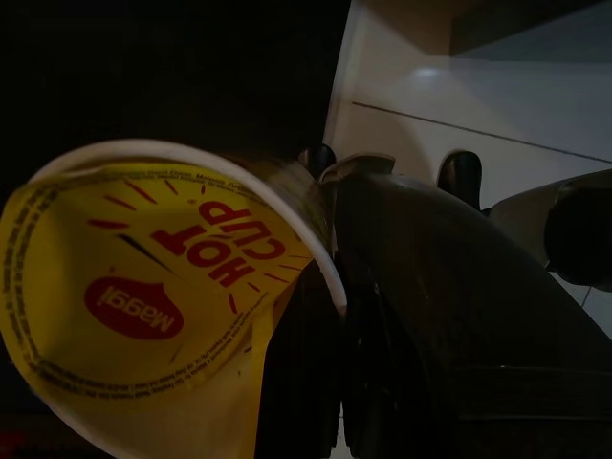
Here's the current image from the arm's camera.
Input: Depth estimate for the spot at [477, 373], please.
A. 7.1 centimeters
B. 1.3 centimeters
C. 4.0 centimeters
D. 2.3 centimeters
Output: A
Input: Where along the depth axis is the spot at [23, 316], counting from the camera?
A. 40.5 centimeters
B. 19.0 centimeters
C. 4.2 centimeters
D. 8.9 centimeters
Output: D
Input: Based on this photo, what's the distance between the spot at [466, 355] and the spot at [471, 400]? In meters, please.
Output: 0.008 meters
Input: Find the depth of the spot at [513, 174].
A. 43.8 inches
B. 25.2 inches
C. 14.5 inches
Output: B
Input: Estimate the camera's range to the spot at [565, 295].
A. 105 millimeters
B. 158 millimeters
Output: A
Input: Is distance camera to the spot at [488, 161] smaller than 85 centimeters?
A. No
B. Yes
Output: B
